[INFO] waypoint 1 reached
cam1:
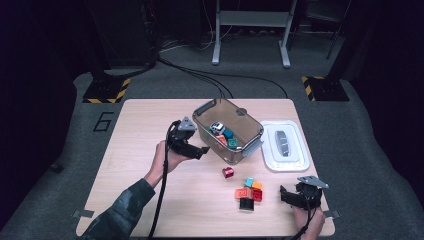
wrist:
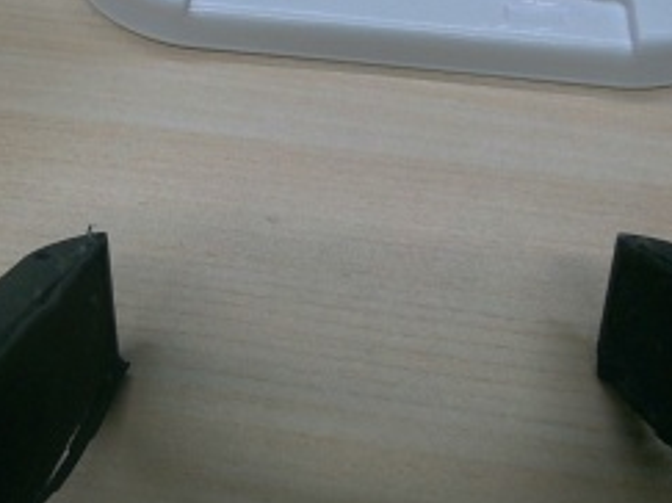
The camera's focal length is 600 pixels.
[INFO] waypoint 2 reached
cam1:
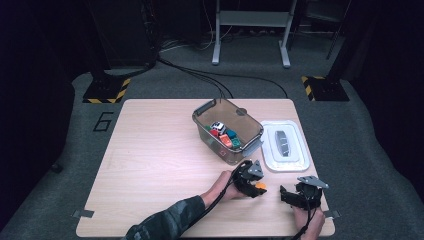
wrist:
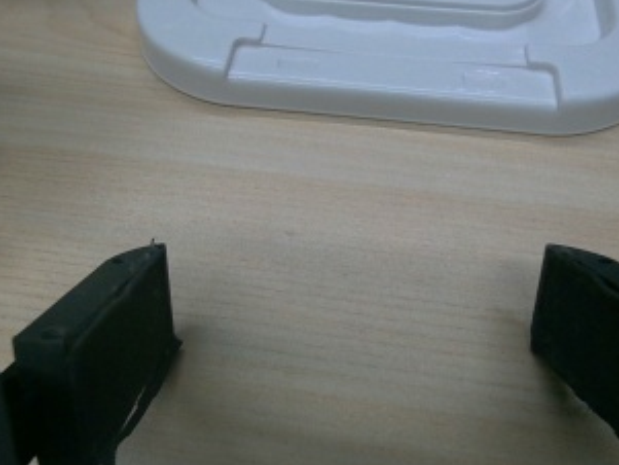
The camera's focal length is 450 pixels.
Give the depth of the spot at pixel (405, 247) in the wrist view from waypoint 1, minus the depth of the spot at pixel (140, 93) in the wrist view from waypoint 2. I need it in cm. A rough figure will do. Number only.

-3

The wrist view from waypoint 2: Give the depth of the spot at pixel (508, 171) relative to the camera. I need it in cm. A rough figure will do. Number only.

12

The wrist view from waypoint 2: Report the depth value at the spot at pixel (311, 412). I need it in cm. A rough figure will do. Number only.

9

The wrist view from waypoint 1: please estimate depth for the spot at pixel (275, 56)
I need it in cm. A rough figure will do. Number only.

13

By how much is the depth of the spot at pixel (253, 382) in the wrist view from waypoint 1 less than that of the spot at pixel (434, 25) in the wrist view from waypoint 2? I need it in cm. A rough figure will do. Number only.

4

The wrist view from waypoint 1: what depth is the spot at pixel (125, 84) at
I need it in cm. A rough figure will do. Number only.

13

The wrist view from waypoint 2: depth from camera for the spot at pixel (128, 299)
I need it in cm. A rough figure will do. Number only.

7

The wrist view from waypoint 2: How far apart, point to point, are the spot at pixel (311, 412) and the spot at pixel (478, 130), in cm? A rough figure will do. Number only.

9

